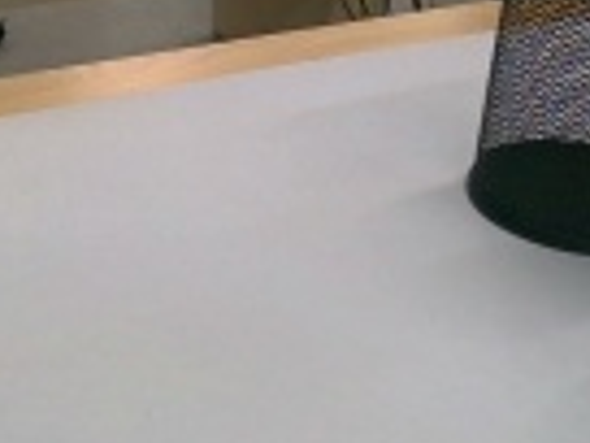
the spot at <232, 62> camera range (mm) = 549
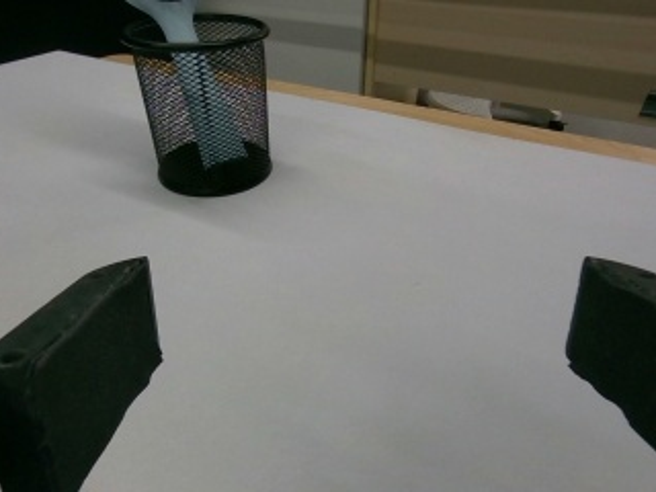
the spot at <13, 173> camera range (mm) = 323
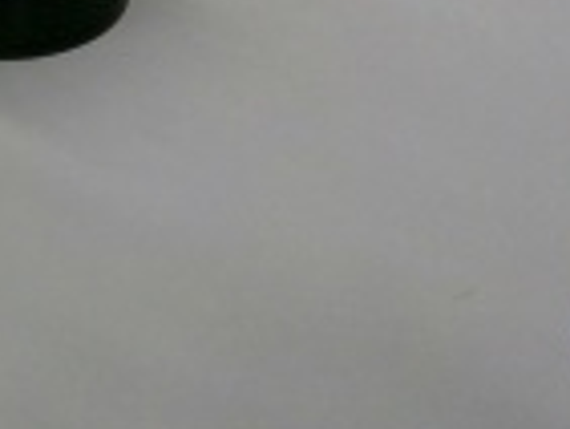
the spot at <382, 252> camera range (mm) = 229
